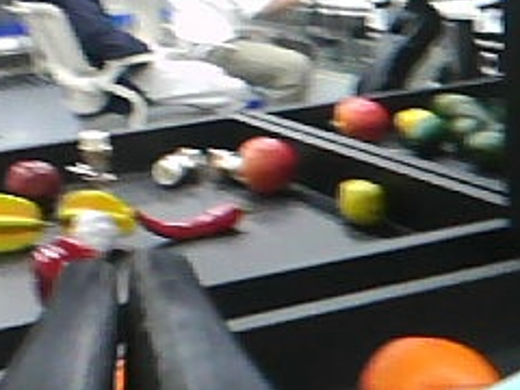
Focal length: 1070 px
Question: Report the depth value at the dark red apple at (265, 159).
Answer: 1467mm or so.

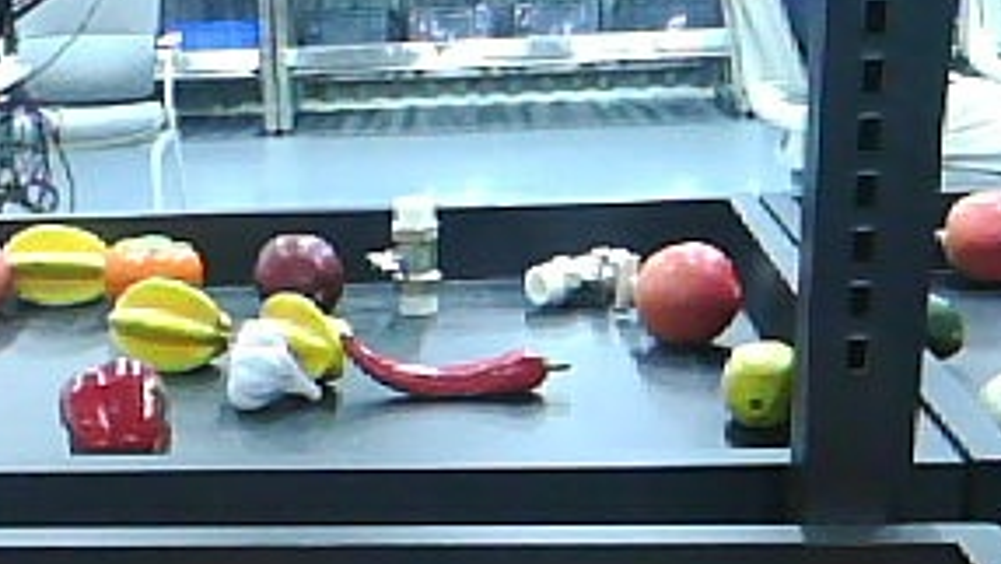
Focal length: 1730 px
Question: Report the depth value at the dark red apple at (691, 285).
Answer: 1287mm or so.

